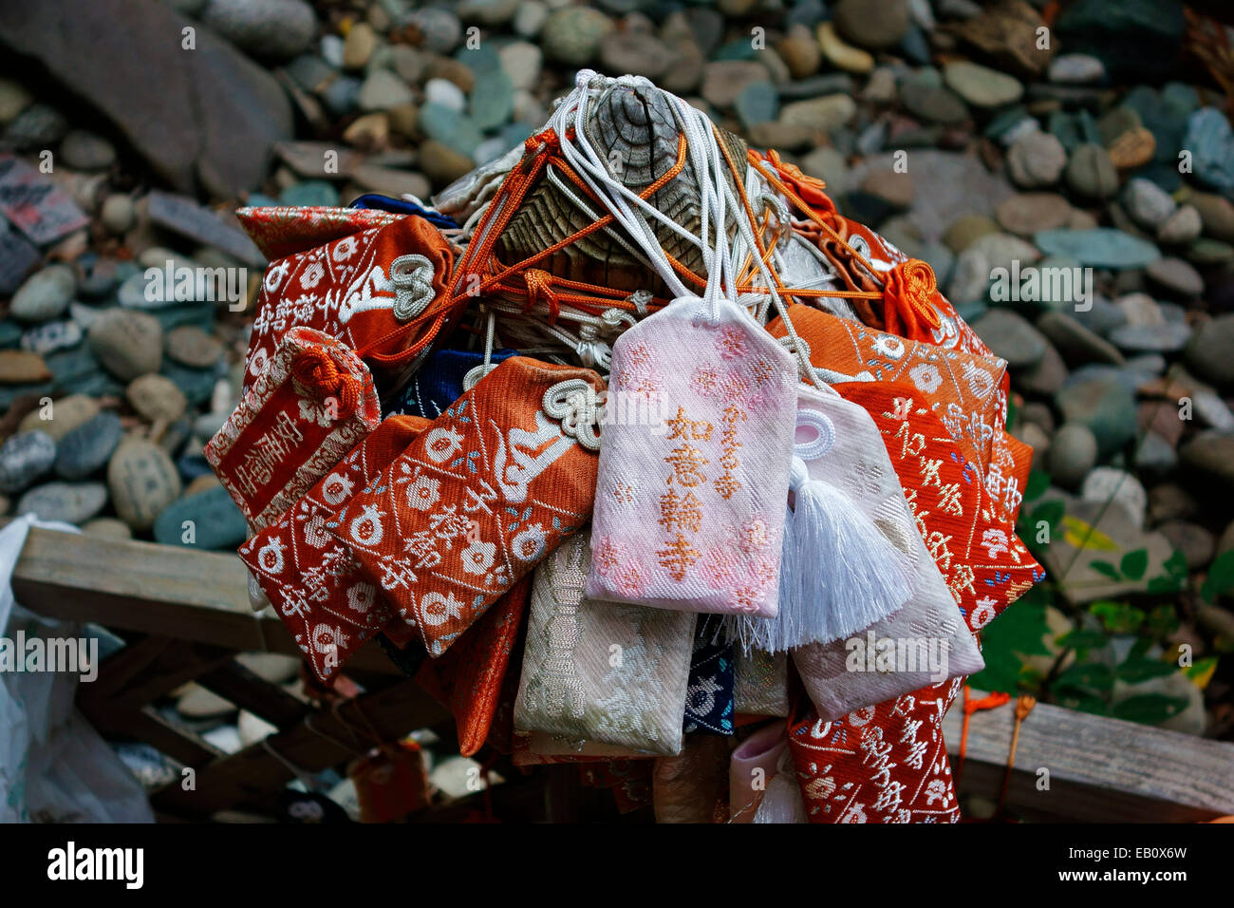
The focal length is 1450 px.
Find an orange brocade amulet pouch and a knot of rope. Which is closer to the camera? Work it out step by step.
Orange brocade amulet pouch: pixel (477, 497), depth: about 33.6 cm
Knot of rope: pixel (909, 298), depth: about 38.9 cm
Compare the depths: 33.6 < 38.9
Answer: orange brocade amulet pouch
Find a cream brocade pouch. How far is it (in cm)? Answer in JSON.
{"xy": [601, 662], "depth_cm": 33.6}
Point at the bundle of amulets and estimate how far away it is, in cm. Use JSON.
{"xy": [638, 466], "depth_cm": 33.0}
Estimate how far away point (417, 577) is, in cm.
33.6
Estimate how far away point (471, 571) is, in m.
0.336
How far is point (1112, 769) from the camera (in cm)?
47.9
